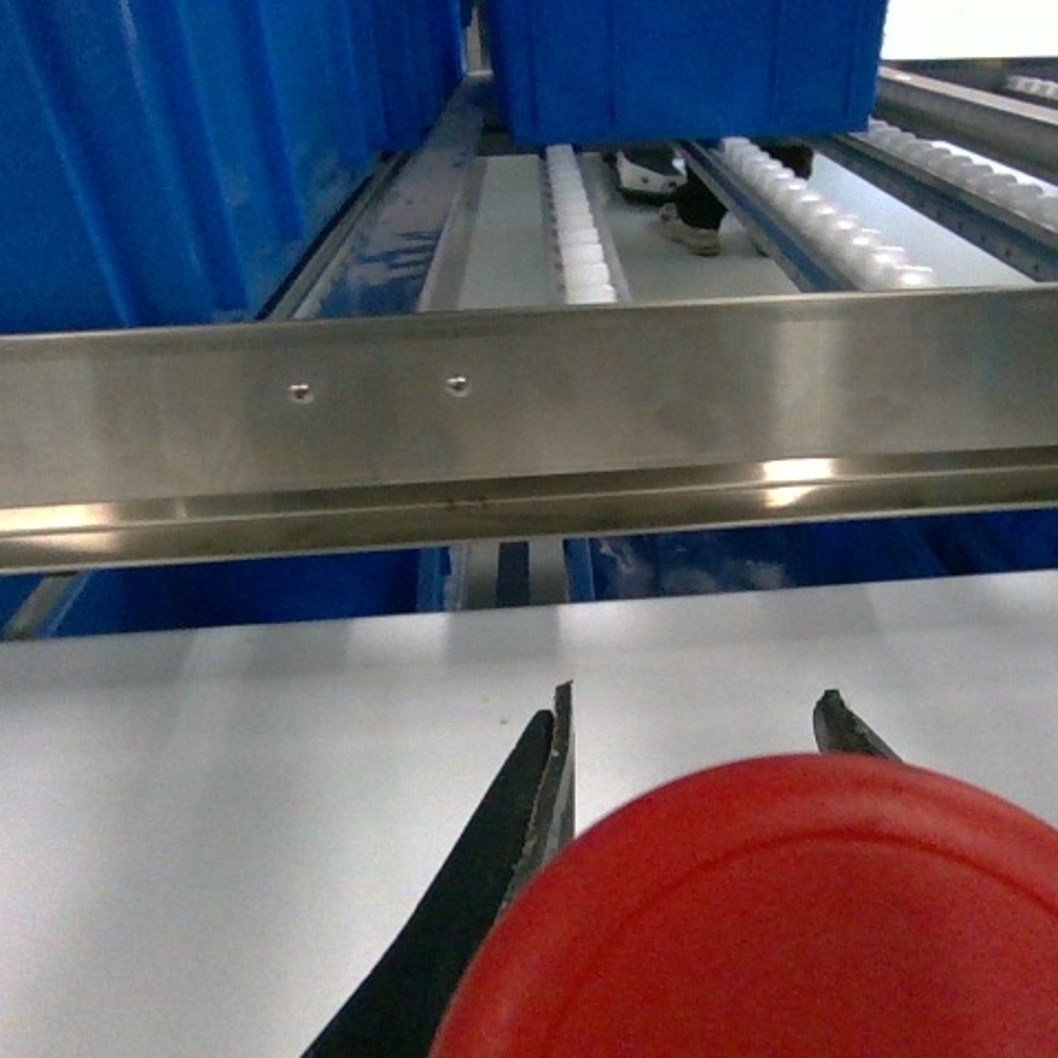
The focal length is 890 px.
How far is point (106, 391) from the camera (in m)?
0.312
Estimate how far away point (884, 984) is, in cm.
7.1
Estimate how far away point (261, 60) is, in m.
0.368
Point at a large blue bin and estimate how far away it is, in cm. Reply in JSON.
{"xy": [589, 71], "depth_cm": 73.0}
